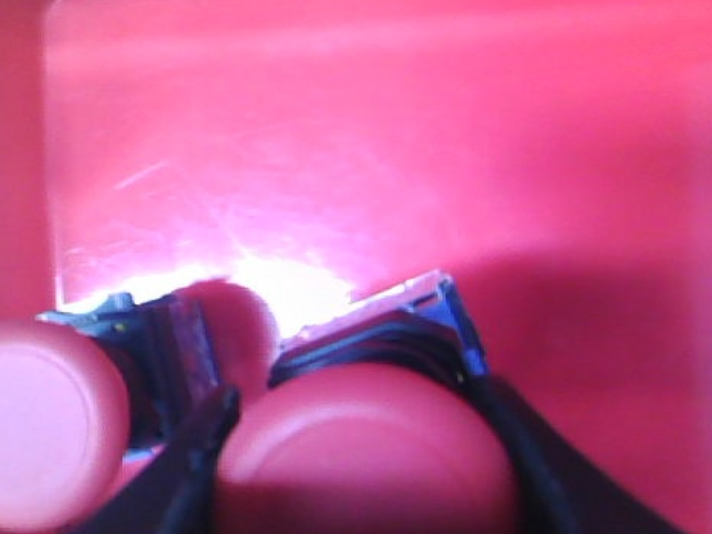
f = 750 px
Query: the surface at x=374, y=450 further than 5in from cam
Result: no
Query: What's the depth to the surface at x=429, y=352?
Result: 110mm
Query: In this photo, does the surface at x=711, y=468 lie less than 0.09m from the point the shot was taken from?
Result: no
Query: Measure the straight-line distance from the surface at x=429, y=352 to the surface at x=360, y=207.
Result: 104mm
